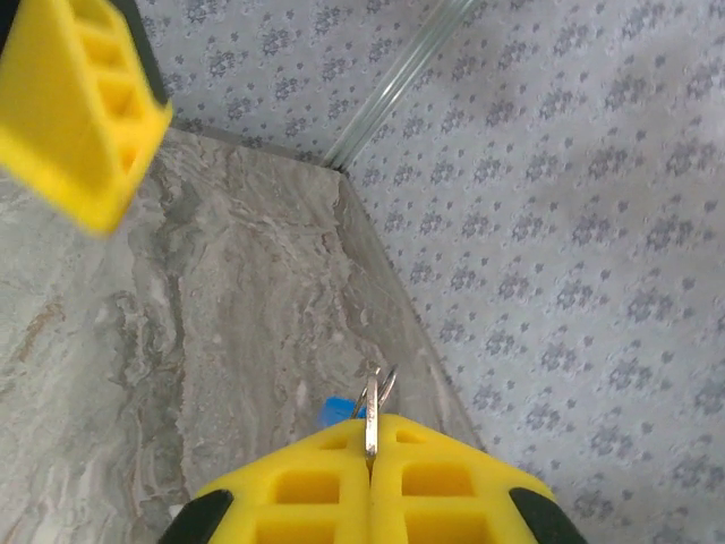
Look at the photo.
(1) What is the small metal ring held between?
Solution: The yellow gripper jaws.
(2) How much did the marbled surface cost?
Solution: Can't tell from the photo.
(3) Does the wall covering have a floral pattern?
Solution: Yes, the wall covering has a repeating floral pattern.
(4) Find the distance between the spot located at x=395, y=79 and the camera. Report lengths in centimetres.
Solution: 80.5 centimeters
